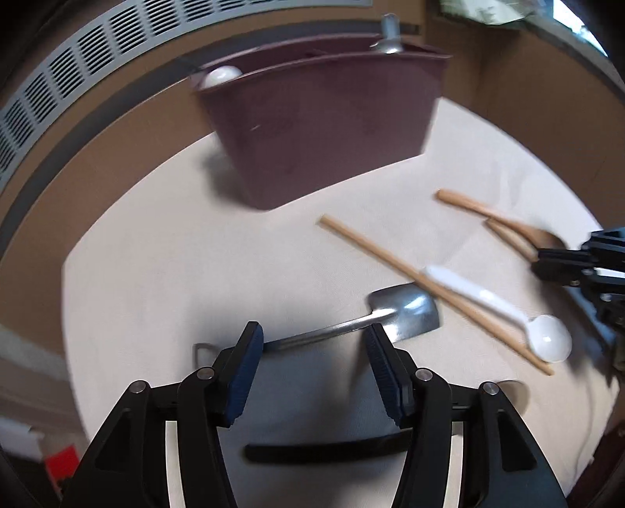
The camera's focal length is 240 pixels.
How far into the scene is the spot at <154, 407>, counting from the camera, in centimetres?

5.8

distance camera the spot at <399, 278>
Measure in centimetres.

14.0

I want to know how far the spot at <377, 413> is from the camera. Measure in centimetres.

10.4

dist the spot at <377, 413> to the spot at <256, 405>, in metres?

0.064

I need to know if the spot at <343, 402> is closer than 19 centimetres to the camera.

Yes.

